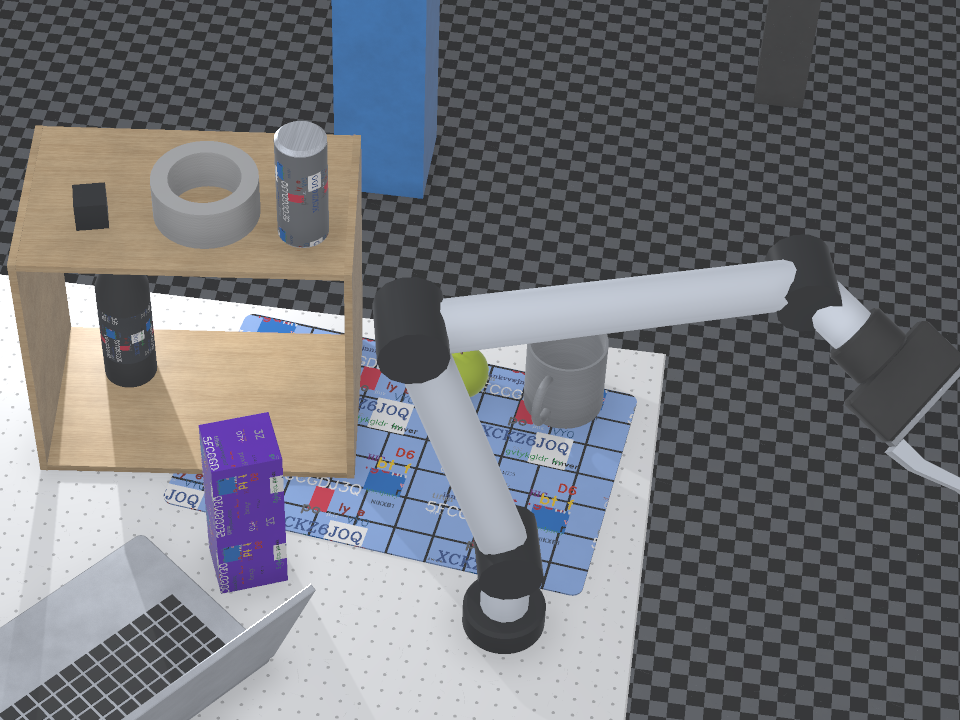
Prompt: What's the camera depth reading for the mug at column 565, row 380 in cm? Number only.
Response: 264

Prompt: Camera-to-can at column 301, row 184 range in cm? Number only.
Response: 236

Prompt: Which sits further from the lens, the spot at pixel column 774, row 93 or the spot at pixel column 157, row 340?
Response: spot at pixel column 774, row 93

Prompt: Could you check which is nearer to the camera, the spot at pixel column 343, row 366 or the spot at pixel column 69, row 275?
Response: spot at pixel column 343, row 366

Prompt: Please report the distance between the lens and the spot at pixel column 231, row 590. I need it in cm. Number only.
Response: 253

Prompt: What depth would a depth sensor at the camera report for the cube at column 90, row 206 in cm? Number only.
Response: 242

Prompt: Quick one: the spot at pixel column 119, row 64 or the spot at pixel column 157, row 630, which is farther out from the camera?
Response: spot at pixel column 119, row 64

